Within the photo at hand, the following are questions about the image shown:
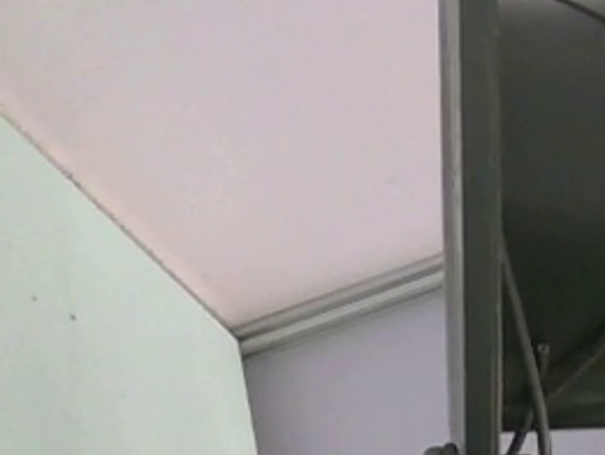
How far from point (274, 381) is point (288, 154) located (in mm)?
293

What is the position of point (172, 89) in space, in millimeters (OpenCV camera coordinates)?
(-92, -100, 797)

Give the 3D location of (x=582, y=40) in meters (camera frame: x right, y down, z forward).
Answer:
(0.049, -0.033, 0.174)

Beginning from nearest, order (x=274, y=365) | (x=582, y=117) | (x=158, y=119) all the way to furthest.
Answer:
(x=582, y=117) → (x=158, y=119) → (x=274, y=365)

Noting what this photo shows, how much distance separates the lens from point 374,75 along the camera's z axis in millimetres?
823

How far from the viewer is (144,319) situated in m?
0.84

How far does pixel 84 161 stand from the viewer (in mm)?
843

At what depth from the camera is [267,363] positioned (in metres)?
1.08

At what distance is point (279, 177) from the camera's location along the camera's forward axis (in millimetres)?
898

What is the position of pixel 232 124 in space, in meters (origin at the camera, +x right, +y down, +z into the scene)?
(-0.051, -0.080, 0.837)

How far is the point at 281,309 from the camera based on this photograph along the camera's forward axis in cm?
107.1

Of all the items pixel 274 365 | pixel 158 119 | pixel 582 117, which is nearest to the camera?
pixel 582 117

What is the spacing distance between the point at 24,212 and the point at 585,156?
1.997 ft

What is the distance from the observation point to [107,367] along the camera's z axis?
750 mm

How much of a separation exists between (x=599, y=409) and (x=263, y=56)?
2.111 ft

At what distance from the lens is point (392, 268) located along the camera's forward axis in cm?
104.7

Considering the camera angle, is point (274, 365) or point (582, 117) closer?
point (582, 117)

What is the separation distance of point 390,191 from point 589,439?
301mm

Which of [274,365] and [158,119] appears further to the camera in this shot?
[274,365]

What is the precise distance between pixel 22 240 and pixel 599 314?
59.1cm

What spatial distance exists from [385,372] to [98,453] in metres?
0.41

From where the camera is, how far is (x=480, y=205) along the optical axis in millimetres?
103
